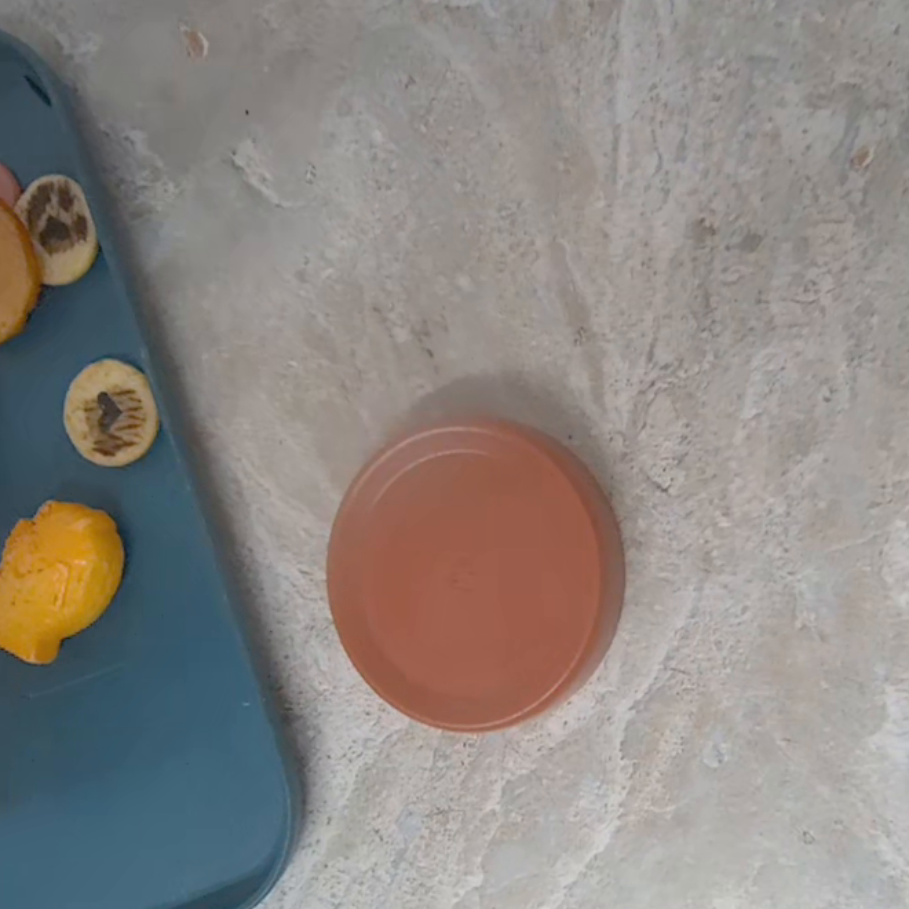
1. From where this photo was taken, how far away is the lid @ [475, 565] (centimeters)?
~25.8 cm
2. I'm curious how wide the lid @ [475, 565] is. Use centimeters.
~8.5 cm
